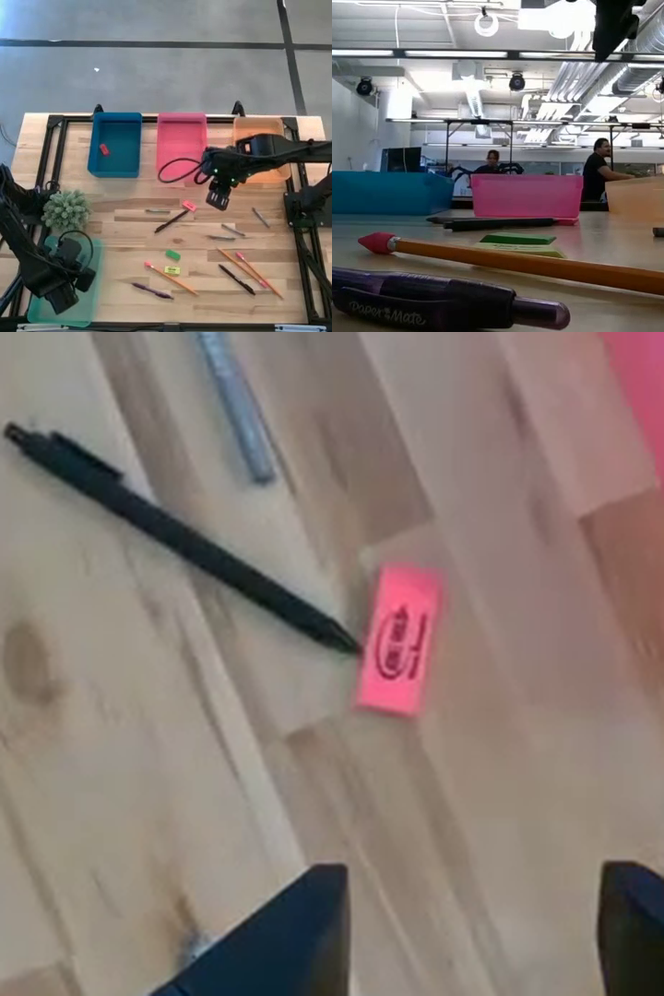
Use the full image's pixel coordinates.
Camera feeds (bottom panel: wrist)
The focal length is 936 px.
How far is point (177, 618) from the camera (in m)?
0.326
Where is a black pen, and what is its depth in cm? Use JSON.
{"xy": [179, 534], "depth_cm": 32.1}
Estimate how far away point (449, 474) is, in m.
0.322
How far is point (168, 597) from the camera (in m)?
0.326
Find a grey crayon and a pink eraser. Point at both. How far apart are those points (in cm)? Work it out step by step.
Grey crayon: at (225, 365), depth ≈ 32.0 cm
Pink eraser: at (400, 635), depth ≈ 31.9 cm
Gap across the image ≈ 11.1 cm
Depth gap = 32.0 - 31.9 = 0.1 cm
Distance = √(gap across the image² + depth gap²) = √(11.1² + 0.1²) = 11.1 cm
